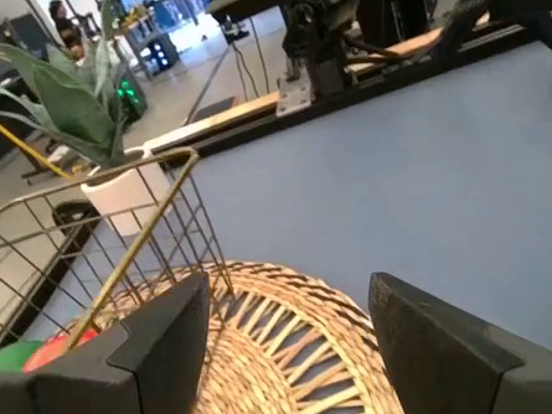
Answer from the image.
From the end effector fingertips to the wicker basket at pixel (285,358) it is 16 cm.
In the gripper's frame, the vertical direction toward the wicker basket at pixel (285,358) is down.
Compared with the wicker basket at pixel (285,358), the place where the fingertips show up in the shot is higher.
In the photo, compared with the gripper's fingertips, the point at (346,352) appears lower.
